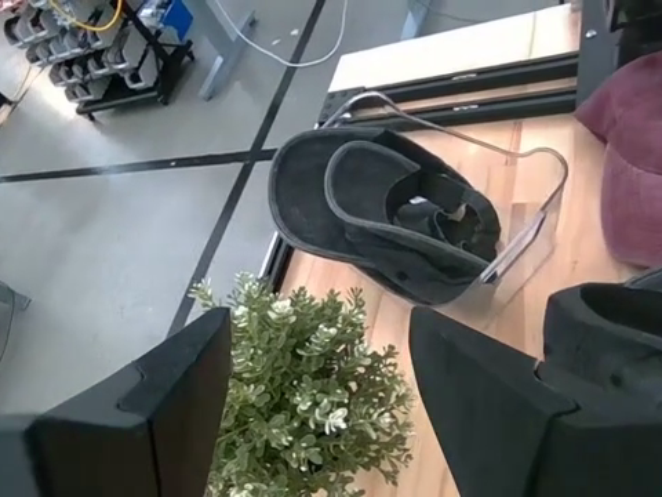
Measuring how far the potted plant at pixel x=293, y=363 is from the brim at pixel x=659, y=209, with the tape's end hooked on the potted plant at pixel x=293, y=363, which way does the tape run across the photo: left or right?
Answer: Right
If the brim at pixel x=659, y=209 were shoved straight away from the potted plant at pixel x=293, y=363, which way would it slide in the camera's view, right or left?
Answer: Right
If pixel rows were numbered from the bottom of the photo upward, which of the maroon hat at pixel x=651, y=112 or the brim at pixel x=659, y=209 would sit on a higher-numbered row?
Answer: The maroon hat
